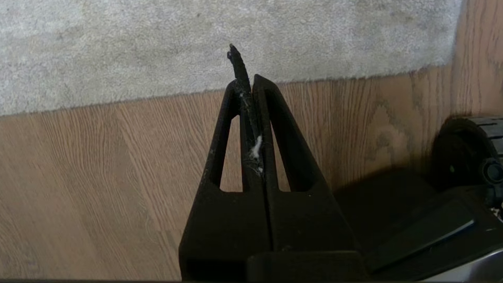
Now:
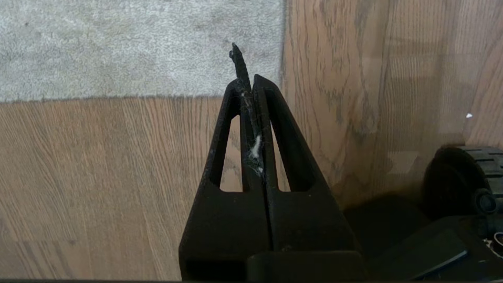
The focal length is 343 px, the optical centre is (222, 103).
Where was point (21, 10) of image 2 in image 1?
[195, 1]
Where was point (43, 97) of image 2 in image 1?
[205, 89]
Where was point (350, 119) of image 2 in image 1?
out of view
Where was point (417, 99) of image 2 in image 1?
out of view
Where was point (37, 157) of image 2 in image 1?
[189, 149]
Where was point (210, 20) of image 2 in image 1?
out of view
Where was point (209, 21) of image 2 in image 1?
out of view
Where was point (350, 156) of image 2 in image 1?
out of view
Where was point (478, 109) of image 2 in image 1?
out of view
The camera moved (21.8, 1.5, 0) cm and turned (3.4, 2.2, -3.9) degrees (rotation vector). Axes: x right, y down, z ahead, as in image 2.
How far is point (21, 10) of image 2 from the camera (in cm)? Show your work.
In image 1: (195, 1)
Lens distortion: small
Corrected for the turn = (195, 1) rotated by (-3.4, -2.2, 3.9) degrees = (188, 20)
Shift in x = 188 - 21 = 167 px
Pixels from centre = 188 - 222 = -34 px
Depth = (focal length × move right - pixels from centre × move ahead) / shift = (343 × 21.8 - (-34) × 0) / 167 = (7477.4 - 0) / 167 = 7477.4 / 167 = 44.8 cm
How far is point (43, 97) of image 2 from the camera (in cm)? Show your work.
In image 1: (205, 89)
Lens distortion: small
Corrected for the turn = (205, 89) rotated by (-3.4, -2.2, 3.9) degrees = (192, 108)
Shift in x = 192 - 43 = 149 px
Pixels from centre = 192 - 222 = -30 px
Depth = (focal length × move right - pixels from centre × move ahead) / shift = (343 × 21.8 - (-30) × 0) / 149 = (7477.4 - 0) / 149 = 7477.4 / 149 = 50.2 cm
